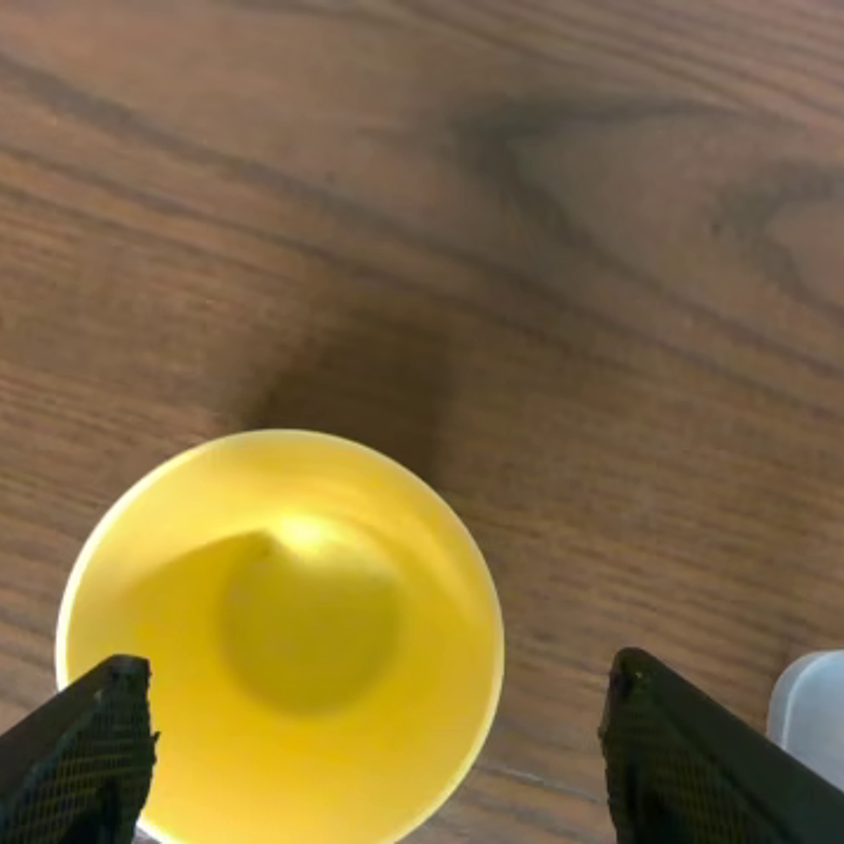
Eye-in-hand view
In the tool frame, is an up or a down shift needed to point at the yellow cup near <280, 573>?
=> Down
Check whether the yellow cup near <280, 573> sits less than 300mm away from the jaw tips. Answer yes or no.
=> Yes
